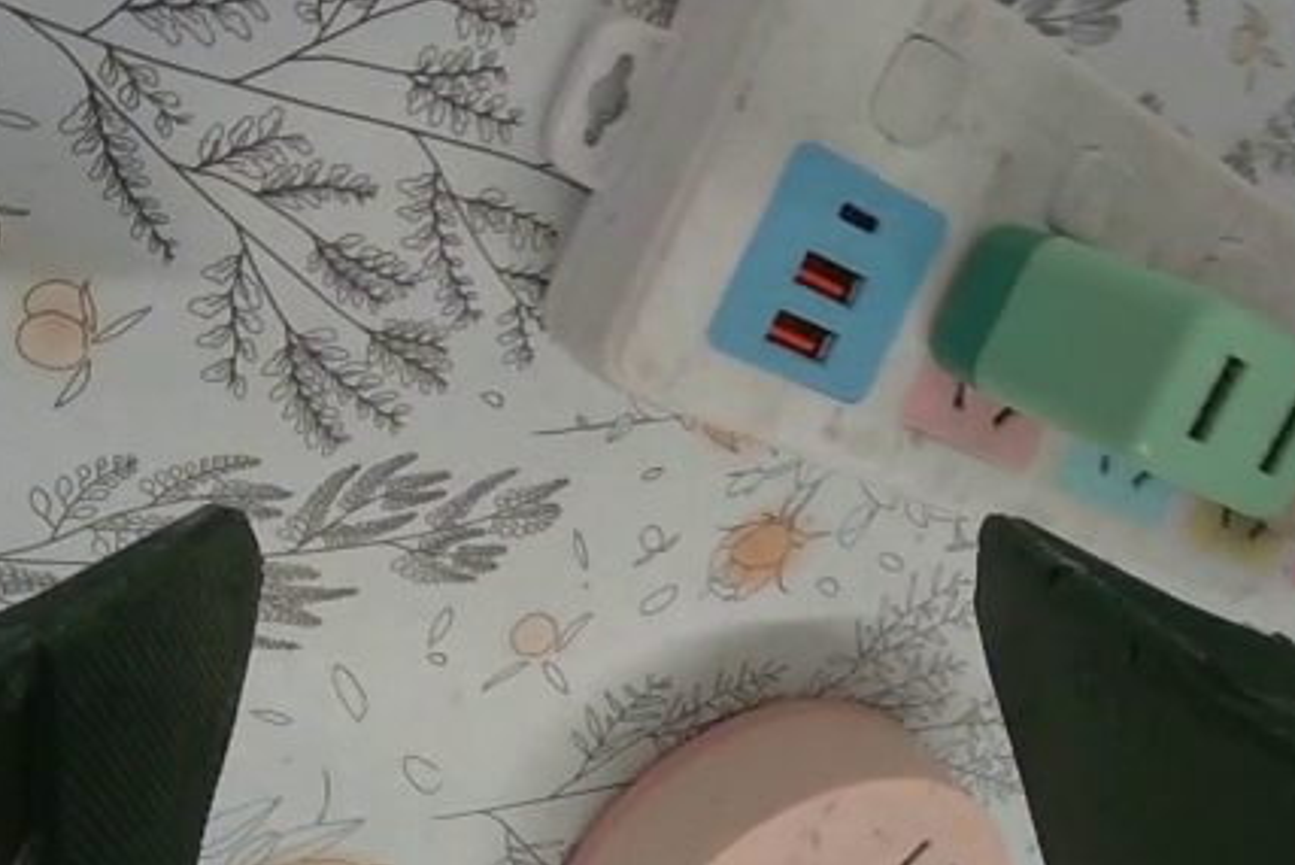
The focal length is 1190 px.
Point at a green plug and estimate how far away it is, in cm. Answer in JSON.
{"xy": [1135, 359], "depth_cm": 16.2}
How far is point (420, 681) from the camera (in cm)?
21.6
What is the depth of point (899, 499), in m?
0.249
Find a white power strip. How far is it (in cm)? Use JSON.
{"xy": [826, 40], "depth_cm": 17.0}
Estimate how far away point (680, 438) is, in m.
0.221
